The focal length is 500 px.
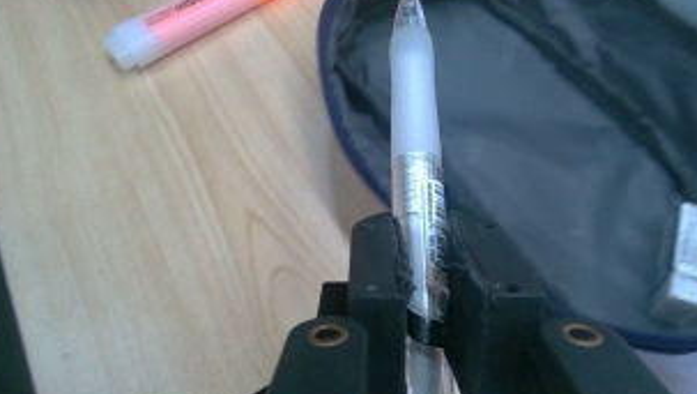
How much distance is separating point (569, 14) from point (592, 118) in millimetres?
58

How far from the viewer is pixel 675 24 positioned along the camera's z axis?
208mm

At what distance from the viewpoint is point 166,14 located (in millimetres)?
266

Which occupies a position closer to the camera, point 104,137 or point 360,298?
point 360,298

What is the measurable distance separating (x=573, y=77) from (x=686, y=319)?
123 millimetres

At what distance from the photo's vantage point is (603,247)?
188 millimetres

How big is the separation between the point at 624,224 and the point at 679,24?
3.54 inches

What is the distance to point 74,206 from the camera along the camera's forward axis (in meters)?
0.228

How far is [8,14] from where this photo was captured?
29.6 centimetres

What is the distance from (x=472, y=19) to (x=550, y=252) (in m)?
0.133

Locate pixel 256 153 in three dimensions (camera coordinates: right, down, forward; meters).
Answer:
(-0.042, -0.020, 0.235)

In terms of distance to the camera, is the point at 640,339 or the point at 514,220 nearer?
the point at 640,339

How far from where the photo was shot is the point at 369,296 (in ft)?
0.248

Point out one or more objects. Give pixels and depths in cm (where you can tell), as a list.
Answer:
- small white eraser [686, 261]: 16.5 cm
- open dark pencil case [629, 123]: 21.9 cm
- clear white pen [415, 146]
- orange highlighter [208, 1]: 26.9 cm

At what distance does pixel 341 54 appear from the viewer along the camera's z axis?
0.782 feet

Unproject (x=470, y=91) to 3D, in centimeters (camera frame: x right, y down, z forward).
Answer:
(5.7, -4.9, 23.2)

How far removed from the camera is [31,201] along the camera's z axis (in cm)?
23.1

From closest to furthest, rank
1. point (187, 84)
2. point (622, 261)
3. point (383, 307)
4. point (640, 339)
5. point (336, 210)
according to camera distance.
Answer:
point (383, 307)
point (640, 339)
point (622, 261)
point (336, 210)
point (187, 84)
